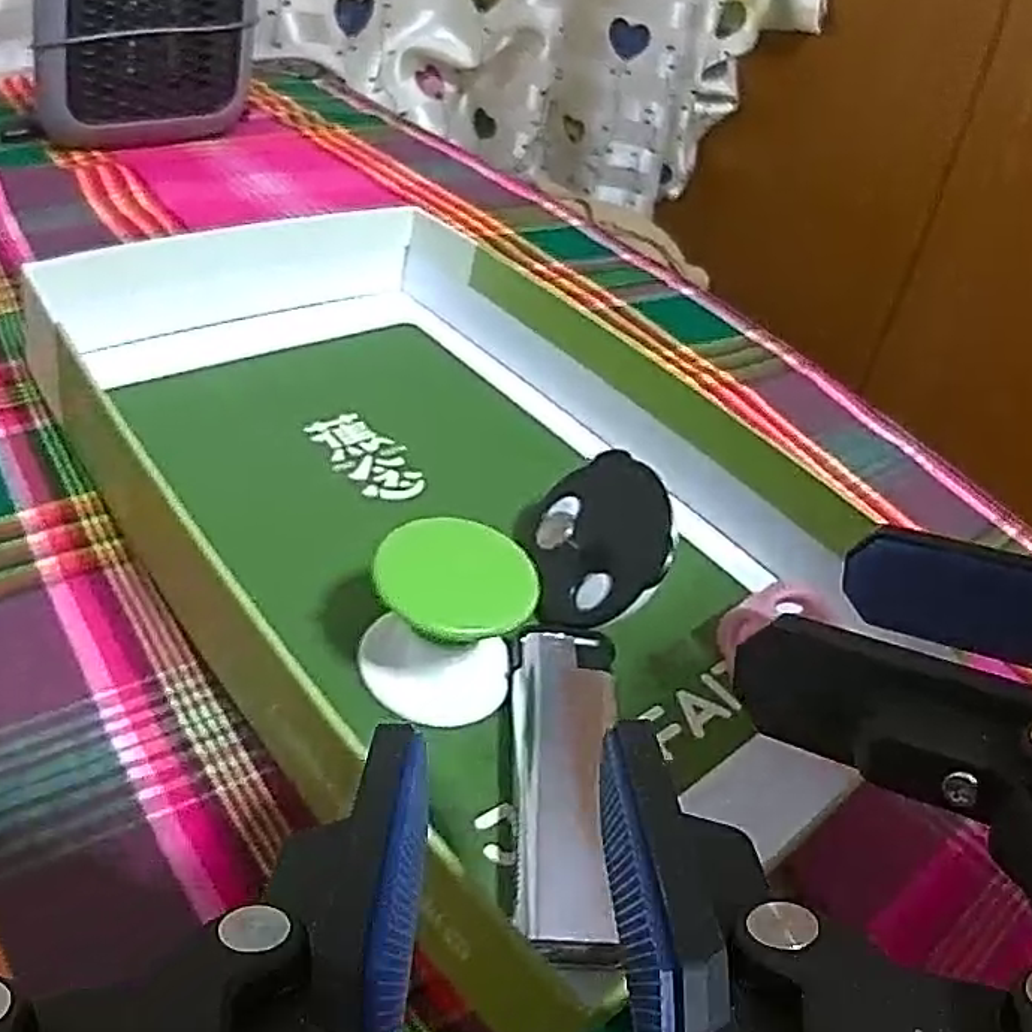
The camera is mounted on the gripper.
The green disc is approximately 3cm in width.
The distance between the camera and the silver lighter comes out to 19cm.
From where the picture was taken, the green disc is about 18cm away.
